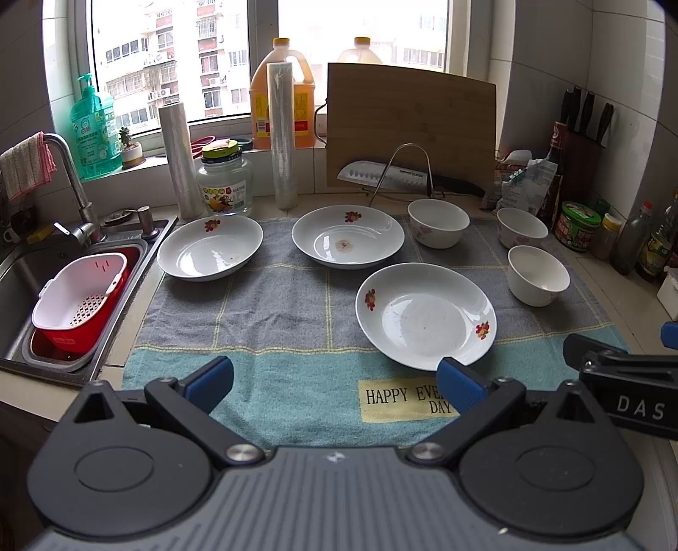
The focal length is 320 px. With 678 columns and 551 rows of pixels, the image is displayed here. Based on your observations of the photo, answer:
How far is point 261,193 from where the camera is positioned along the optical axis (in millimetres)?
684

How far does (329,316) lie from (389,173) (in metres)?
0.32

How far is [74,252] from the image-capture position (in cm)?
53.4

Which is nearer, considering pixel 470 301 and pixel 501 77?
pixel 470 301

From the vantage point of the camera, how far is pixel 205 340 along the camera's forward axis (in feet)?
1.23

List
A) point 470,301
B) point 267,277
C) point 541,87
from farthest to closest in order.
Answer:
1. point 541,87
2. point 267,277
3. point 470,301

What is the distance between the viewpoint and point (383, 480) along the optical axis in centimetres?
4.9

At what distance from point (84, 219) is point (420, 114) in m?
0.75

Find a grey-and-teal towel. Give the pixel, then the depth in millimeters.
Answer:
(271, 322), 398 millimeters

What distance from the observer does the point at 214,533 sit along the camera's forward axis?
0.03 m

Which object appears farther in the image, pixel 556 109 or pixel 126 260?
pixel 556 109

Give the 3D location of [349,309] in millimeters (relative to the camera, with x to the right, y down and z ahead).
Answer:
(18, 31, 421)

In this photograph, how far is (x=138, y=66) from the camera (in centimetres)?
55.8

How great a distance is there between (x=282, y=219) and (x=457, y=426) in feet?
1.85

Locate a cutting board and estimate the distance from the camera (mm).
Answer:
[411,127], 547 mm

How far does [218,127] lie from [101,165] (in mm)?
332

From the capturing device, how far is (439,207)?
21.88 inches

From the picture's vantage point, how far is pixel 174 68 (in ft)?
1.92

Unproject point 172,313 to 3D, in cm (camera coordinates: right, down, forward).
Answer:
(-23.5, 3.8, 40.8)

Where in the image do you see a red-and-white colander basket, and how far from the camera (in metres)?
(79, 297), 0.504 metres

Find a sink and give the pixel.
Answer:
(26, 297)
